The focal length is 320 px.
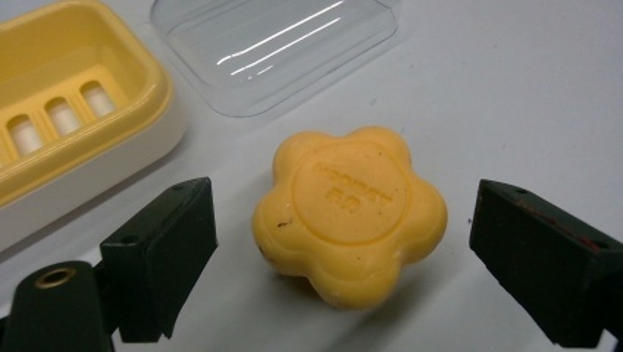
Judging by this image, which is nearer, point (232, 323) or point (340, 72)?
point (232, 323)

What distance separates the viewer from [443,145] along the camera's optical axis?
150 millimetres

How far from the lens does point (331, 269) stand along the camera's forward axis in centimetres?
9.2

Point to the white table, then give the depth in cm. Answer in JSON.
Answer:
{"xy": [515, 94], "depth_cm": 16.6}

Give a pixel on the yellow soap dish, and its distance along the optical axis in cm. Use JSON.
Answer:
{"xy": [69, 110], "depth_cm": 15.7}

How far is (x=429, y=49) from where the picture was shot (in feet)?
0.60

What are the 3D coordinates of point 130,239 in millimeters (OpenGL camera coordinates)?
(-37, -13, -64)

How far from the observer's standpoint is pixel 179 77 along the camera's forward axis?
0.18m

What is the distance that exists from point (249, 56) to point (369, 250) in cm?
13.9

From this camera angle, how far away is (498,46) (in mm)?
185

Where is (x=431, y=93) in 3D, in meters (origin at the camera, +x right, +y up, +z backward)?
(0.063, 0.044, -0.167)

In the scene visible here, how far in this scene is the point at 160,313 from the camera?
0.07m

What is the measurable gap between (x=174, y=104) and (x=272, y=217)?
70 mm

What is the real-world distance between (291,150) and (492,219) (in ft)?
0.21

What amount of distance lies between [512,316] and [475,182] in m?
0.06

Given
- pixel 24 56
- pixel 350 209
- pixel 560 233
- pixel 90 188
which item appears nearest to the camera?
pixel 560 233

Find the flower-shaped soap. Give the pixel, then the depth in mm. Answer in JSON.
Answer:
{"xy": [351, 214], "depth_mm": 97}

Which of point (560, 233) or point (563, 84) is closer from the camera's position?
point (560, 233)

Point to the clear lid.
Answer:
[275, 44]

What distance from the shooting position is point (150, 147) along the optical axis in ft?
0.43

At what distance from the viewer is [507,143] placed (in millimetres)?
151
